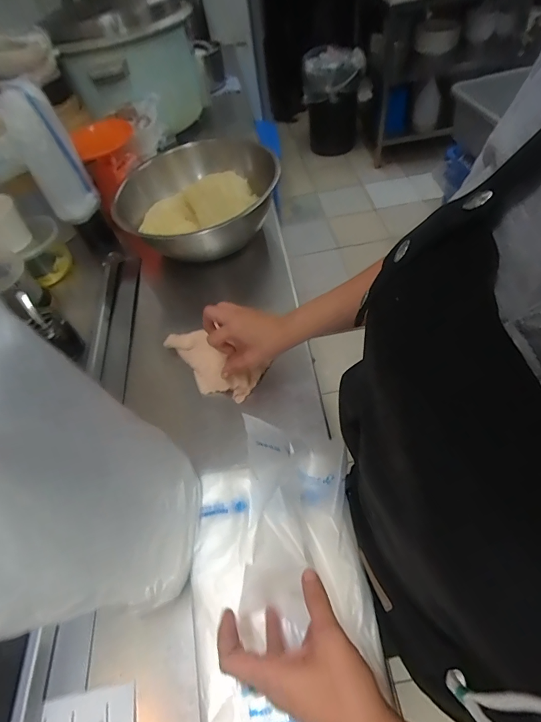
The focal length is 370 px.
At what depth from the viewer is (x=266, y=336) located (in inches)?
19.52

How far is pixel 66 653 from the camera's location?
38.9 centimetres

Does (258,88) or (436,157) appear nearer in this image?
(258,88)

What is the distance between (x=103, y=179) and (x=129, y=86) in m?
0.28

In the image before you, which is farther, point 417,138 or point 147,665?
point 417,138

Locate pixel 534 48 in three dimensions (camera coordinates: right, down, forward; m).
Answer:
(0.969, -1.144, 1.374)

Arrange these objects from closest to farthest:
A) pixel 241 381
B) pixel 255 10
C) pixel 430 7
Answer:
pixel 241 381, pixel 255 10, pixel 430 7

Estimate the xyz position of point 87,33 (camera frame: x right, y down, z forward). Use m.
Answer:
(-0.416, -0.743, 0.855)

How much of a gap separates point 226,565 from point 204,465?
0.13 m

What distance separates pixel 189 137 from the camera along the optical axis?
1.06 metres

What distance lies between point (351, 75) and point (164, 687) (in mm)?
2548

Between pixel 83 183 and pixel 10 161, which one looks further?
pixel 83 183

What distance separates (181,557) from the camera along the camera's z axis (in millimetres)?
397

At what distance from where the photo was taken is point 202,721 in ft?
1.10

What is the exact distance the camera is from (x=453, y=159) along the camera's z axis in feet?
4.64

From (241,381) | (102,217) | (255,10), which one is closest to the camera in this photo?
(241,381)

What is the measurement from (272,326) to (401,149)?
7.140 feet

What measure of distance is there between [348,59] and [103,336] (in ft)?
6.97

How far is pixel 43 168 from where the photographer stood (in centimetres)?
73.0

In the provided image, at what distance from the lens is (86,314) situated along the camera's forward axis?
0.84 metres

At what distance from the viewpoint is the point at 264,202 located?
66.6 cm

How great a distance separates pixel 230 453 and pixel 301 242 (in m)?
1.63

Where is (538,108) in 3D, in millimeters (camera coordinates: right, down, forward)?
(135, -127, 189)
